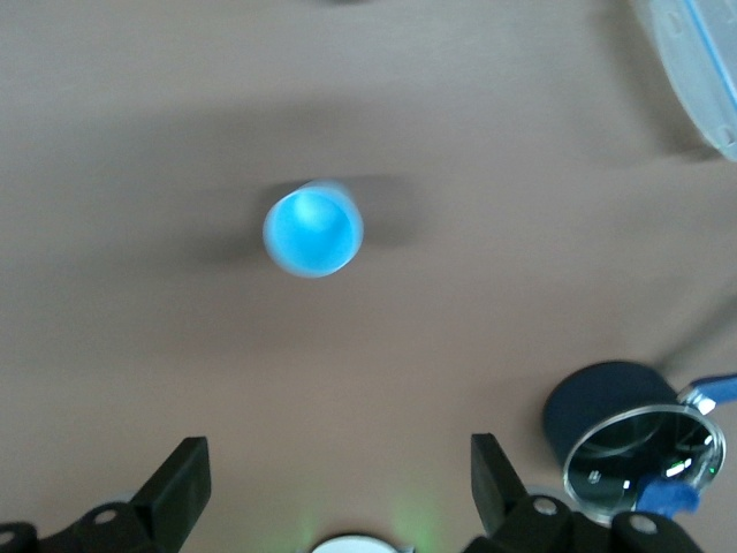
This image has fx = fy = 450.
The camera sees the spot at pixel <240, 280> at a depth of 0.48 metres.
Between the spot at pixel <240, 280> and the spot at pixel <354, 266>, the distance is 0.12 metres.
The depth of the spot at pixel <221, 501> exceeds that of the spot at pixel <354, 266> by 0.16 metres.
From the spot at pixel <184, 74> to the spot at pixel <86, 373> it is 0.38 metres.
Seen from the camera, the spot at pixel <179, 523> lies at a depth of 0.13 metres.
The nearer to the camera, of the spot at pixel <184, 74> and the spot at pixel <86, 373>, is the spot at pixel <184, 74>.
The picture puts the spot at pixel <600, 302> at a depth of 0.49 metres.
